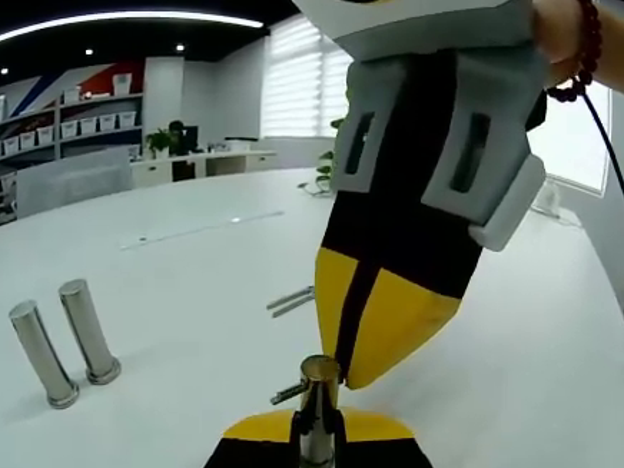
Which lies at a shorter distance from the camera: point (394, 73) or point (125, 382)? point (394, 73)
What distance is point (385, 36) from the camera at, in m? 0.090
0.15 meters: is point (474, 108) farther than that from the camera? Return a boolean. false
